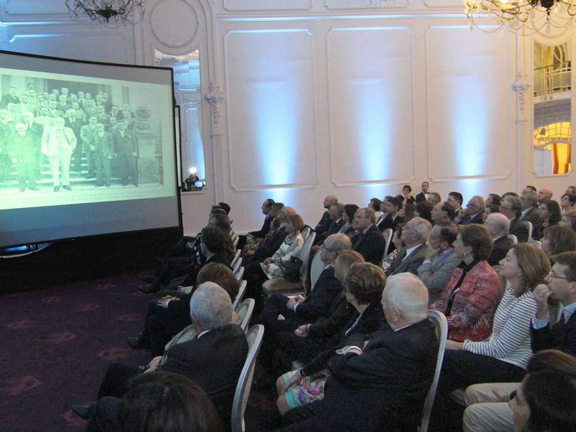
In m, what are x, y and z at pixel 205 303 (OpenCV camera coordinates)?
(-0.37, 0.39, 2.55)

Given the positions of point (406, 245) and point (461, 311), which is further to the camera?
point (406, 245)

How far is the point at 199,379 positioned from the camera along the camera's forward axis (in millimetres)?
2322

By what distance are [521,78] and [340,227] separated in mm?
6840

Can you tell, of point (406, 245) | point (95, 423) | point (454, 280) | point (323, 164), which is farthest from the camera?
point (323, 164)

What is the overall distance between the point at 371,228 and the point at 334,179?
583cm

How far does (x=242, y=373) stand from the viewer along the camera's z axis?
220 cm

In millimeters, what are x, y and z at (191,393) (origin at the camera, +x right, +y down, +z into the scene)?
(-261, 481, 1516)

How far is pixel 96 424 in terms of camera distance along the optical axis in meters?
2.09

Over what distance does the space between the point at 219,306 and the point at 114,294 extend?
5.18 m

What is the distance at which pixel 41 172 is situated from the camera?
305 inches

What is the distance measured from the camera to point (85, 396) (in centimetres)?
384

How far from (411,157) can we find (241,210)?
3.58 m

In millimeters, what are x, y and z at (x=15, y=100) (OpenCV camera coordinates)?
(-3640, -1551, 7397)

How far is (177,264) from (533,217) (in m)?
3.95

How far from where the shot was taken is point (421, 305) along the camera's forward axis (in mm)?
2382

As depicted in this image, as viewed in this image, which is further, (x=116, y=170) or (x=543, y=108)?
(x=543, y=108)

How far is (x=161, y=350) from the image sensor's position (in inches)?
158

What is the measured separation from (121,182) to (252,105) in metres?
3.30

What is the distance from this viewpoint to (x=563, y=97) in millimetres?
12763

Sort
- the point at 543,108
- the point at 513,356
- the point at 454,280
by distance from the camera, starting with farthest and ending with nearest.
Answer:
1. the point at 543,108
2. the point at 454,280
3. the point at 513,356

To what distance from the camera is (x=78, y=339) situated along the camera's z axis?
5.24 metres

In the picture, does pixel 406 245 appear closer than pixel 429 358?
No
